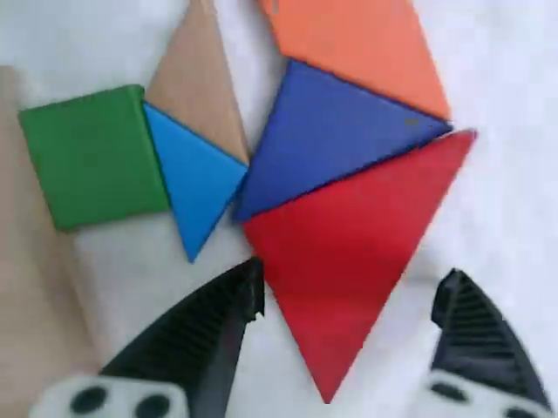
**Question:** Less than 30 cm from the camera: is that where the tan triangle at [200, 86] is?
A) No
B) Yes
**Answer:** B

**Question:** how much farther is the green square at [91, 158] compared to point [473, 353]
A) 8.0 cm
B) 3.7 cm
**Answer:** B

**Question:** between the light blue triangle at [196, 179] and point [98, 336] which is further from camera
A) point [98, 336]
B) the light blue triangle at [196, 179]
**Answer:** A

